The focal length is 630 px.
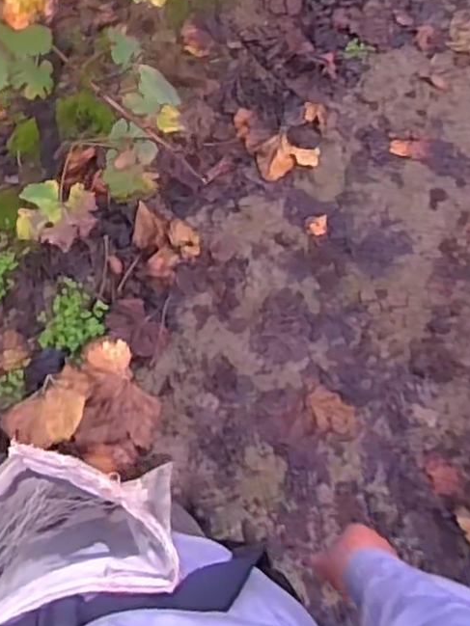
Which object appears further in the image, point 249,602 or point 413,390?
point 413,390

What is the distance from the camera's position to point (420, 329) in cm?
147.5

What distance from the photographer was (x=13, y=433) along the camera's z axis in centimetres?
141.9

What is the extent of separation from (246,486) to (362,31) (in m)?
1.236

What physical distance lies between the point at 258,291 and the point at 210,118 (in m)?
0.506

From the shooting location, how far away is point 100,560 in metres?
0.507

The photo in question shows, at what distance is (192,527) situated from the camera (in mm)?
1366

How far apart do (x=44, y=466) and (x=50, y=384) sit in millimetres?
931

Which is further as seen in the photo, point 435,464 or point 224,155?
point 224,155

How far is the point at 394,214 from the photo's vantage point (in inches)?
62.68

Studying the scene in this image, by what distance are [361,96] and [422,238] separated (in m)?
0.446

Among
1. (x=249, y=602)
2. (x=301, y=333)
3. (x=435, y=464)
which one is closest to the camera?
(x=249, y=602)

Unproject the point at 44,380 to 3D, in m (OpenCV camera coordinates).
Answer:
(-0.432, 0.141, 1.433)

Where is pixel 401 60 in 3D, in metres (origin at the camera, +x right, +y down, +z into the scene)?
(0.457, -0.701, 1.693)

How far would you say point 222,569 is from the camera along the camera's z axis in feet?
1.724

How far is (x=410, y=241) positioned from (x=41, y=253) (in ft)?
2.924

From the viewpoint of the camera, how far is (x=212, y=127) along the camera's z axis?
1.673 m

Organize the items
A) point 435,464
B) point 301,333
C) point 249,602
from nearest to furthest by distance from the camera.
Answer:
point 249,602, point 435,464, point 301,333

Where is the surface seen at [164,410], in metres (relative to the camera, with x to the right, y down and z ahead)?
(-0.166, 0.200, 1.471)

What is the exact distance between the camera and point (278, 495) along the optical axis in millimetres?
1399

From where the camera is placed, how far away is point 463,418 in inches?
55.11

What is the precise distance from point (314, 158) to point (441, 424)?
26.59 inches

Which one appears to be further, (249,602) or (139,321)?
(139,321)
